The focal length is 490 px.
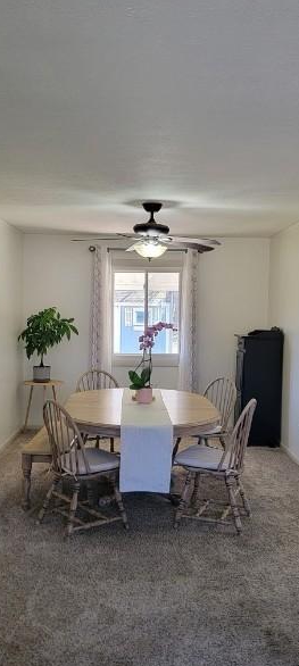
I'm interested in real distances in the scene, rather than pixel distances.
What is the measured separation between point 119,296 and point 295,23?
15.2 ft

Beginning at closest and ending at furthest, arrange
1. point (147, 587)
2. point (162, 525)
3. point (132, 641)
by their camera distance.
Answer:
point (132, 641) → point (147, 587) → point (162, 525)

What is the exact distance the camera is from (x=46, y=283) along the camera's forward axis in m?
5.88

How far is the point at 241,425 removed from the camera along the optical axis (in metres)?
3.14

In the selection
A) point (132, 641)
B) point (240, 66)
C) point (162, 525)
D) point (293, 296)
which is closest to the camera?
point (240, 66)

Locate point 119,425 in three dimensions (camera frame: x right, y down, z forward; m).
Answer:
(-0.19, 0.60, 3.12)

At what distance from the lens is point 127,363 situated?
5977mm

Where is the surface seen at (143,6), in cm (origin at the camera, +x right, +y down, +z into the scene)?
(-2, -91, 140)

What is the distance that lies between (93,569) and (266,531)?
3.93 feet

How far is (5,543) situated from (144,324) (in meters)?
3.49

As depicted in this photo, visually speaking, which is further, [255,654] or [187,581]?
[187,581]

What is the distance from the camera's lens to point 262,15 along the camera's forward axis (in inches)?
56.6

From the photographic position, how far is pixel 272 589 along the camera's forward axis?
2484 mm

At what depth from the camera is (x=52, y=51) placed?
5.43 ft

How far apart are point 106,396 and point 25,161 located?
77.4 inches

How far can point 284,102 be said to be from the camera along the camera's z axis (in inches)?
79.6

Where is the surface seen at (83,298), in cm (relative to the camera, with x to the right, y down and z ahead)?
(-79, -41, 589)

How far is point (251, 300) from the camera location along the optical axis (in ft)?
19.5

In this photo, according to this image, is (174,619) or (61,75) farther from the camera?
(174,619)

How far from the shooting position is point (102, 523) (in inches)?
123

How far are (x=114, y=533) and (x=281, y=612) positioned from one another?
1180 mm

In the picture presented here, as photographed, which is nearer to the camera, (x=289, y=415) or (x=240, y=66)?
(x=240, y=66)

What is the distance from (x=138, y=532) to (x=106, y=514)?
0.35m
